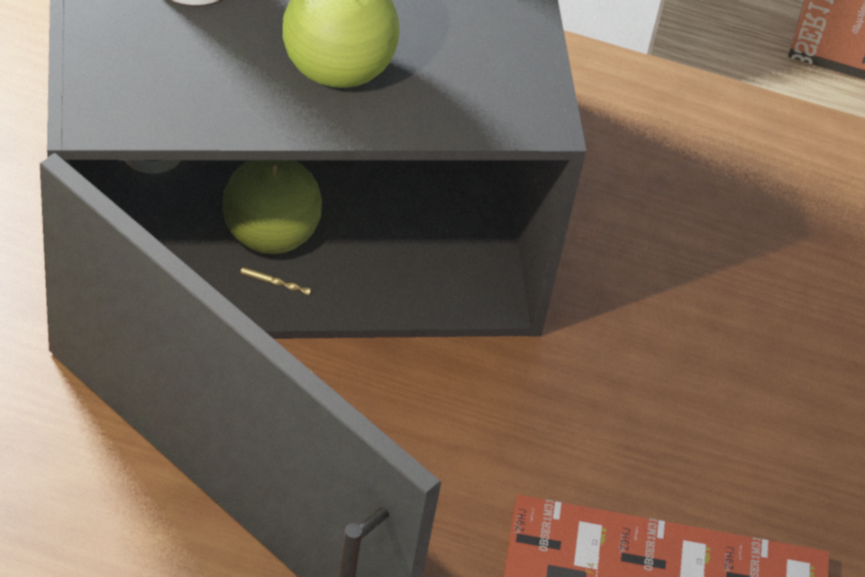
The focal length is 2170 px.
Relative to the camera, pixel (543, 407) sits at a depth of 5 feet.
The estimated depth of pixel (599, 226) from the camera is 6 feet.
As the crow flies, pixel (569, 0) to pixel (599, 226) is 3 feet.
